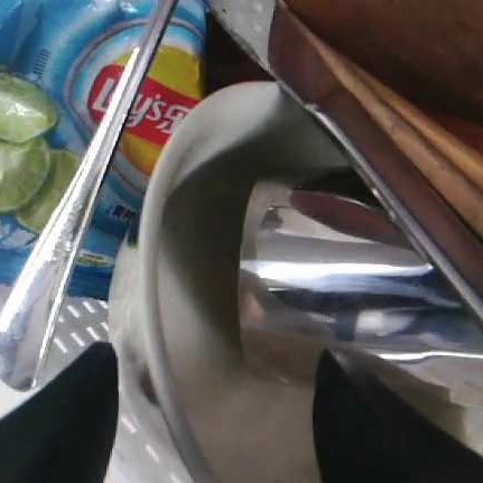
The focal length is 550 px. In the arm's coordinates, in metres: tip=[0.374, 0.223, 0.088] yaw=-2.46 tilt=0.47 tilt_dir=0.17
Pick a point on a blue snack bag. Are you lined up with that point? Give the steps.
Blue snack bag: at (28, 70)
Spot straight below the gripper: (209, 401)
Error right in the picture ≈ -0.061 m
Error up in the picture ≈ 0.075 m
Picture right, in the arm's axes = (cos(yaw), sin(yaw)) = (cos(-2.46), sin(-2.46)) = (-0.777, -0.630)
Picture up, in the arm's axes = (-sin(yaw), cos(yaw)) = (0.630, -0.777)
Move = error right × picture right + error up × picture up = -0.061 × (-0.777, -0.630) + 0.075 × (0.630, -0.777) = (0.095, -0.020) m
New position = tip + move = (0.374, 0.223) + (0.095, -0.020) = (0.469, 0.203) m
Length of the move = √(0.095² + (-0.020)²) = 0.097 m
Lined up (within 0.02 m)? 0.097 ≥ 0.02, so no
